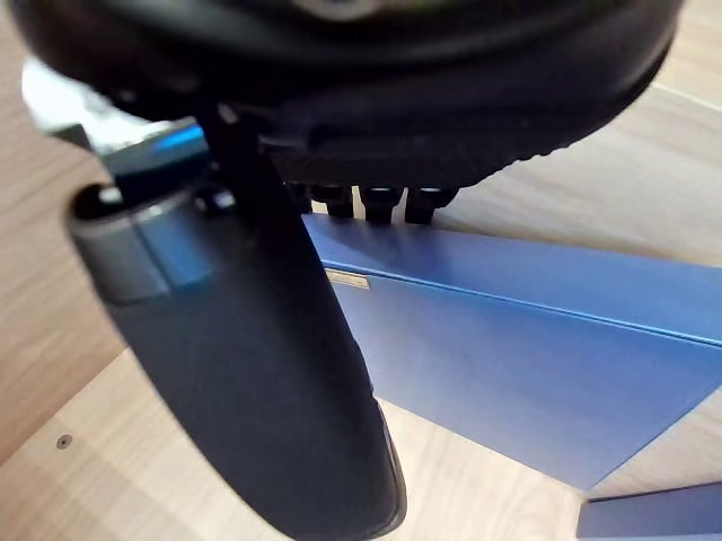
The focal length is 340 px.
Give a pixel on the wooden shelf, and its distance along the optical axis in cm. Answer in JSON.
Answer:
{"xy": [135, 461], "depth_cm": 33.5}

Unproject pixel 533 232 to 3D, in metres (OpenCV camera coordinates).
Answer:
(0.083, -0.020, 0.170)

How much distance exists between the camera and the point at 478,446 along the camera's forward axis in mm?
313

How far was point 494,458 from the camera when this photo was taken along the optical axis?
307 mm

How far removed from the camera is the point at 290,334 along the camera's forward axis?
5.3 centimetres

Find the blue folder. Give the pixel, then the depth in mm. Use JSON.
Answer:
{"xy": [508, 351], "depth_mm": 125}

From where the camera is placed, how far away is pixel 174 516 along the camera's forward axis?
308 mm

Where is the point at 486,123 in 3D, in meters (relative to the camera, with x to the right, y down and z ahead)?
(0.019, -0.024, 0.055)

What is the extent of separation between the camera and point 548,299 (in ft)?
0.36

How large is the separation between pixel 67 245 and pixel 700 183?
395mm

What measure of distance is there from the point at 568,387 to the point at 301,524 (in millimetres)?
104

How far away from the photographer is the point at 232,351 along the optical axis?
5.1 centimetres

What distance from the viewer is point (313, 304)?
2.20 inches

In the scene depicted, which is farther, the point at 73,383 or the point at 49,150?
the point at 73,383

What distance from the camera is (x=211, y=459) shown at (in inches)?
2.42

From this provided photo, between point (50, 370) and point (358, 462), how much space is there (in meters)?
0.40

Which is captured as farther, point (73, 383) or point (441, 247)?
point (73, 383)

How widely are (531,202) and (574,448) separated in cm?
11.9

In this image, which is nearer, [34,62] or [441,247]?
[34,62]
